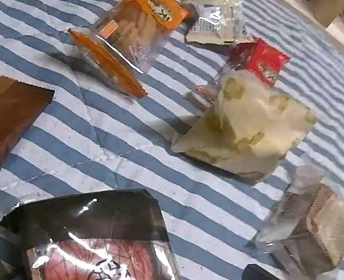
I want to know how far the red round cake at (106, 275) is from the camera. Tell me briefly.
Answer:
Approximately 11.1 cm.
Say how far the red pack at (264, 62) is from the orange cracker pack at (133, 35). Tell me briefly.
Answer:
About 12.3 cm.
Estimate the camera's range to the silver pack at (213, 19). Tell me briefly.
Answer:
Somewhere near 27.6 cm.
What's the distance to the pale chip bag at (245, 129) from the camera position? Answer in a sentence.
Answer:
That's 19.0 cm.
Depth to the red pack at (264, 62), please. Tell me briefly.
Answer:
Roughly 27.0 cm from the viewpoint.
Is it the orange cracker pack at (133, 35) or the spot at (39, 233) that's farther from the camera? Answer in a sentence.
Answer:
The orange cracker pack at (133, 35) is more distant.
